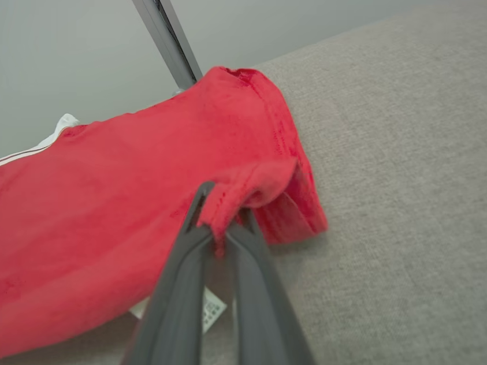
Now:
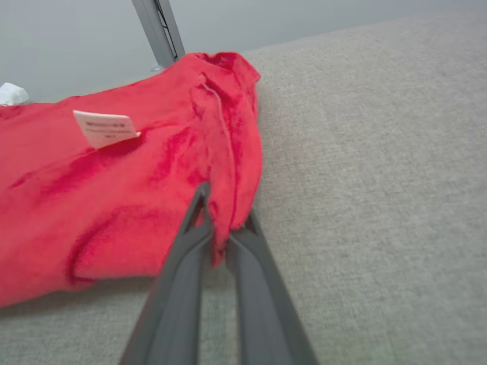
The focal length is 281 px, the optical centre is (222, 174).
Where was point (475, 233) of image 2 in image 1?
[472, 184]
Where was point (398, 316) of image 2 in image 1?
[413, 253]
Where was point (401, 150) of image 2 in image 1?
[404, 127]
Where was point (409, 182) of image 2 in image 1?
[413, 152]
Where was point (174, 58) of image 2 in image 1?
[192, 79]
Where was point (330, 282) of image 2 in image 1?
[354, 235]
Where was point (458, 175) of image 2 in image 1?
[455, 141]
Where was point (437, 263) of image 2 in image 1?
[441, 211]
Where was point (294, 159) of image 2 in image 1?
[313, 146]
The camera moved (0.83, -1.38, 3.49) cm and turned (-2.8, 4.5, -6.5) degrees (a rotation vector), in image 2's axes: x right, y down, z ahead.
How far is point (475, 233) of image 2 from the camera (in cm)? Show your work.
Same point in image 1: (472, 184)
Lens distortion: too large to triangulate
Depth by eye ≈ 11.8 cm
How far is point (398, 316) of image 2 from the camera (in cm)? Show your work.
Same point in image 1: (413, 253)
Lens distortion: too large to triangulate
Depth by eye ≈ 10.4 cm
